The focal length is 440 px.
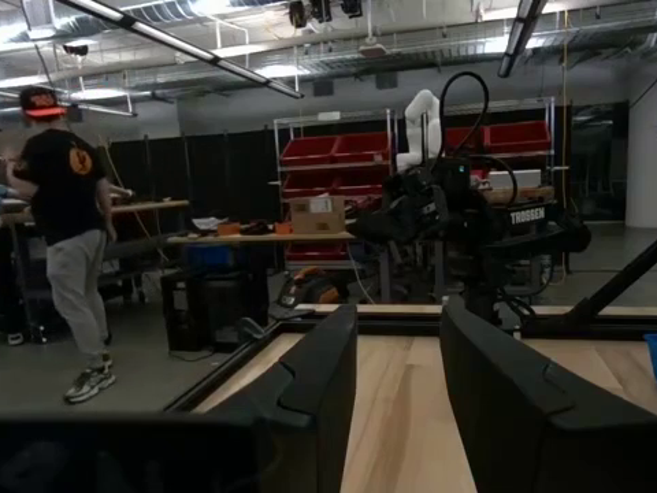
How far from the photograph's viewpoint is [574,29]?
434.6 centimetres

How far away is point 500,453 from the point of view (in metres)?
0.072

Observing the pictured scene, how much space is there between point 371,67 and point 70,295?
4.090 meters

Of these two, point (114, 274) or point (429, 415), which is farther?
point (114, 274)

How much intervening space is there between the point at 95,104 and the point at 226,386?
19.719ft

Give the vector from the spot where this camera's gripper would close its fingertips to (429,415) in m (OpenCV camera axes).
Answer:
(0.097, 0.174, 0.391)

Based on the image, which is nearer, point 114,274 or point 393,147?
point 114,274

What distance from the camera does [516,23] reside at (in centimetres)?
381.8

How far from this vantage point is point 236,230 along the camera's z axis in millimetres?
3196

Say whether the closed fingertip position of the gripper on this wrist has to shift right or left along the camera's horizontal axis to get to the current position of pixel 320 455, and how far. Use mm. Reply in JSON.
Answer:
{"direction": "left", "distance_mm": 20}

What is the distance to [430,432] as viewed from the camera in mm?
468

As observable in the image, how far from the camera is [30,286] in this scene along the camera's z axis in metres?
3.435

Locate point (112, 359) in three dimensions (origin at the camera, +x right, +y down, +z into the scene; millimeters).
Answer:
(-1428, 753, 3047)

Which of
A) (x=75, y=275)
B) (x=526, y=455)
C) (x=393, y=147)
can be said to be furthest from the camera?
(x=393, y=147)

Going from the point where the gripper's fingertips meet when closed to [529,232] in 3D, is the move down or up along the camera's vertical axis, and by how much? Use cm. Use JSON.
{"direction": "up", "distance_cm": 4.6}

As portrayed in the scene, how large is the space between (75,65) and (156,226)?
2.763 m

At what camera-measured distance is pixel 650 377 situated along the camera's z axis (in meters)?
0.534

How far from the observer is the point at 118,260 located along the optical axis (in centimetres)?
388.1

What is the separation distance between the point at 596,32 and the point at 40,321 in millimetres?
5786

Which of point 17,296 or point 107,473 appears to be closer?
point 107,473

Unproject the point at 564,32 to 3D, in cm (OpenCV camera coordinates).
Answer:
(243.3, -221.0, 437.4)

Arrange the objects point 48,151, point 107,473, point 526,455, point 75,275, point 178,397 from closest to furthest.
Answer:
point 107,473
point 526,455
point 178,397
point 48,151
point 75,275

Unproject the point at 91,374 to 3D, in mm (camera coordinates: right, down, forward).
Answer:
(-1443, 783, 2800)

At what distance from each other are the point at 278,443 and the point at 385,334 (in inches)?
29.74

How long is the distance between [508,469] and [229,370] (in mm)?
631

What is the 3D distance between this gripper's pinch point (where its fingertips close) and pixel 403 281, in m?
3.446

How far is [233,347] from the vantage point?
302.9cm
